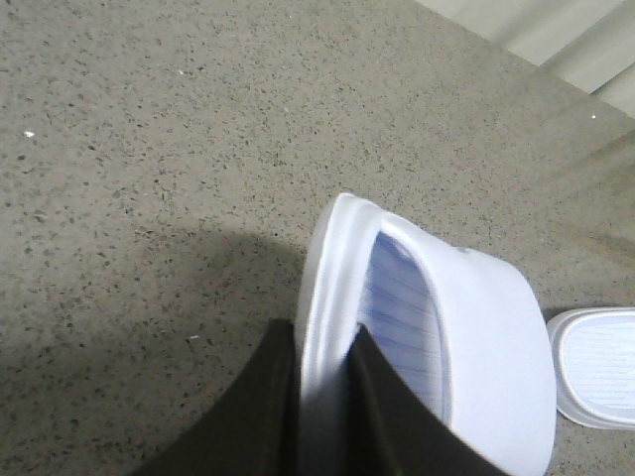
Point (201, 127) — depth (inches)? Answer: 10.7
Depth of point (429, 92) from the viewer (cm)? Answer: 43.5
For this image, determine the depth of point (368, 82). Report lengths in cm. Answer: 38.5
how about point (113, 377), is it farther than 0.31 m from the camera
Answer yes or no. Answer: No.
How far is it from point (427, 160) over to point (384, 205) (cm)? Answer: 7.8
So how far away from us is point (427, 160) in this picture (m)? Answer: 0.389
